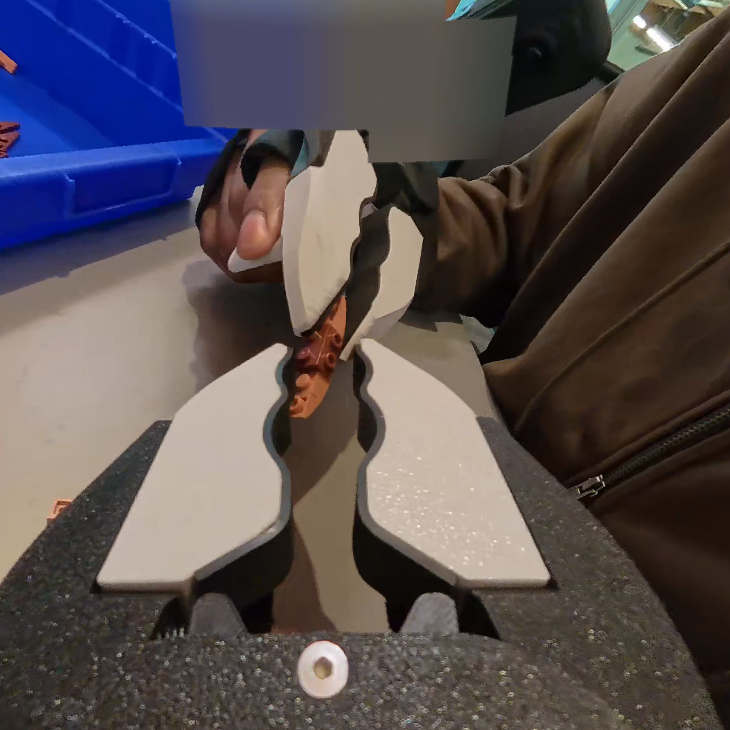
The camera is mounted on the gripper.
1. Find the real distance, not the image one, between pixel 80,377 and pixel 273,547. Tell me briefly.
15.5 cm
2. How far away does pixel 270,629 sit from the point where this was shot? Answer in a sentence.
It's about 14.9 cm away.
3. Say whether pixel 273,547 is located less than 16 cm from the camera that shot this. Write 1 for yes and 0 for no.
1
